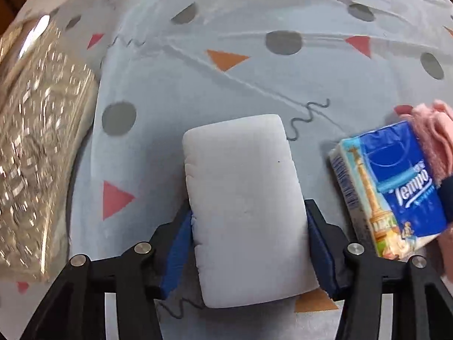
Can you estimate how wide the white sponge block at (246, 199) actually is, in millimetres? My estimate is 53 mm.
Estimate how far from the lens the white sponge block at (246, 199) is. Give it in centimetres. Estimated at 10.5 cm.
